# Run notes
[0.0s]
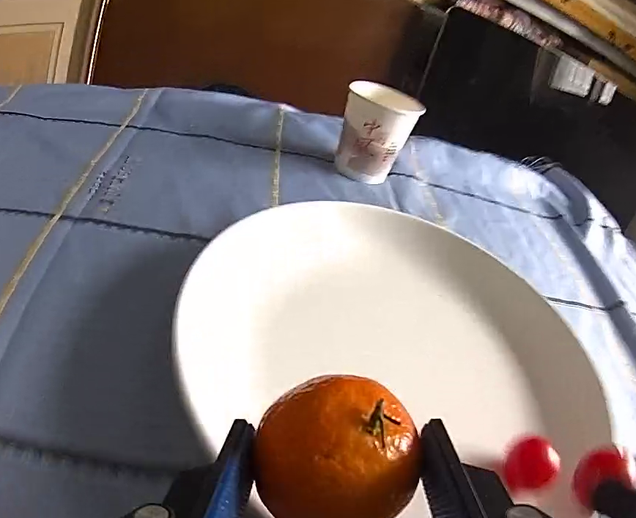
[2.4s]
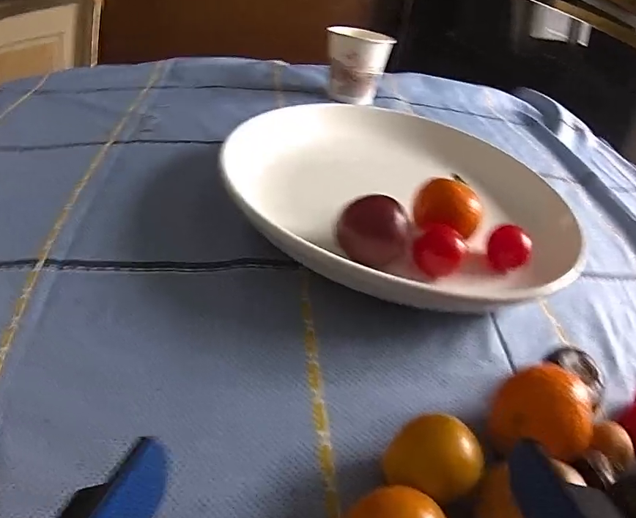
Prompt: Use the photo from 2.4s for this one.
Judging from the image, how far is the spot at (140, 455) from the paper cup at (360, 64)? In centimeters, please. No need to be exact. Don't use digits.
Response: forty-eight centimetres

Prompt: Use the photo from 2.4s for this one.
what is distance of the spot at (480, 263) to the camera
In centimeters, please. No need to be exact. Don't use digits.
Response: twenty-eight centimetres

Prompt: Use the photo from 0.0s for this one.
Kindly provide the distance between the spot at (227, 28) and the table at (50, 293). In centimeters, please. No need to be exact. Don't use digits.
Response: one hundred four centimetres

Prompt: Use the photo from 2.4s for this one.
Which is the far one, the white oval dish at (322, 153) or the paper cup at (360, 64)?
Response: the paper cup

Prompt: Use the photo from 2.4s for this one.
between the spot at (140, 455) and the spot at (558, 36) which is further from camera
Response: the spot at (558, 36)

